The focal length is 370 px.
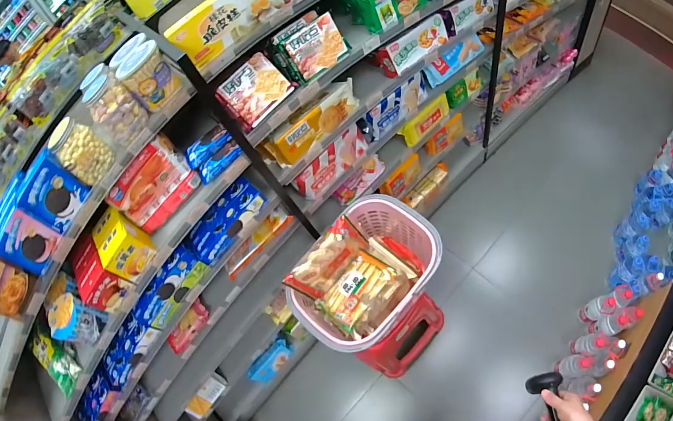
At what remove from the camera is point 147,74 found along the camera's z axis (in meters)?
0.548

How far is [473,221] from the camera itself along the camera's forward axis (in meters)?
1.742

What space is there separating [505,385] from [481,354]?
189 mm

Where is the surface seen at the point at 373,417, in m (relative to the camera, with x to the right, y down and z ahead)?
(0.130, 0.889, 1.418)

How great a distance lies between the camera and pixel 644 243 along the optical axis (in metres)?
1.161

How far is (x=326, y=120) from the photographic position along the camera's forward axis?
2.920 feet

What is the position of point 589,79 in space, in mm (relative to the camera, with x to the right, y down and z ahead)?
(1520, -943, 1862)

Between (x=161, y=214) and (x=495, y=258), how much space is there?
149.1 cm

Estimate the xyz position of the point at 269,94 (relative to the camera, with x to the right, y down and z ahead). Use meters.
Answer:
(-0.149, -0.246, 0.750)

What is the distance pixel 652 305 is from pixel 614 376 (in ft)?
1.095

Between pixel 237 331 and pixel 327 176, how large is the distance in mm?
562

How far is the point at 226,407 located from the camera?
52.50 inches

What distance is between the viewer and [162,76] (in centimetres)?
58.2

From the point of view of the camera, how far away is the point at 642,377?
775mm

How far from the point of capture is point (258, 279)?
1094mm

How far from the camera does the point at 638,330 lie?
3.155 ft
